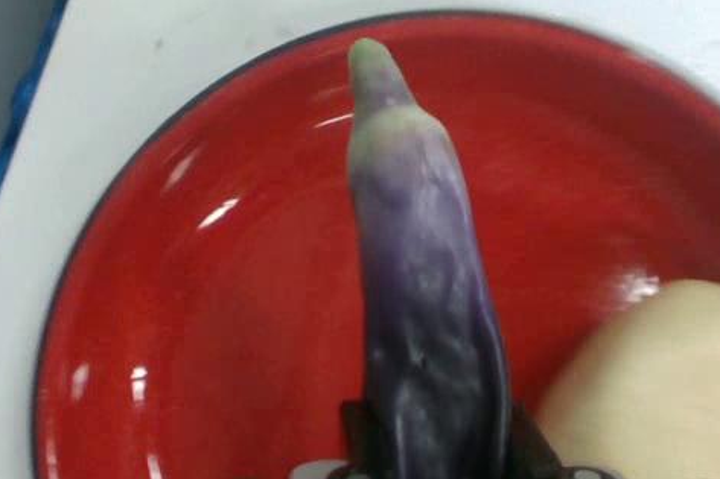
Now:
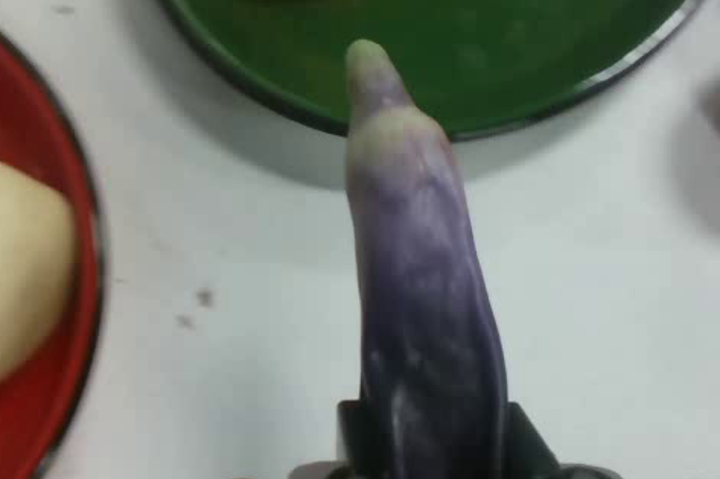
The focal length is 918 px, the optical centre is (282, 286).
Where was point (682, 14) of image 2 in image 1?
out of view
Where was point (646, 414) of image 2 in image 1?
out of view
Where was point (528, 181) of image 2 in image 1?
out of view
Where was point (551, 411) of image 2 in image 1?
out of view
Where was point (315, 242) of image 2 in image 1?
out of view
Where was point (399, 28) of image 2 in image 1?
out of view
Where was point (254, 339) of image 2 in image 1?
out of view
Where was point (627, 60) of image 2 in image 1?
out of view
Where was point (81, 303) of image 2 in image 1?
out of view
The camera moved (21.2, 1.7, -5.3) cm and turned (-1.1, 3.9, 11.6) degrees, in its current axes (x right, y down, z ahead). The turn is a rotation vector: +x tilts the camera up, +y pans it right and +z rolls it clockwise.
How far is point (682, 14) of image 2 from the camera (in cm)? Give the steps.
Same point in image 1: out of view, so can't triangulate
Estimated depth ≈ 32.1 cm
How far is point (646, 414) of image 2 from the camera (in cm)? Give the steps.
Same point in image 1: out of view, so can't triangulate
Estimated depth ≈ 32.7 cm
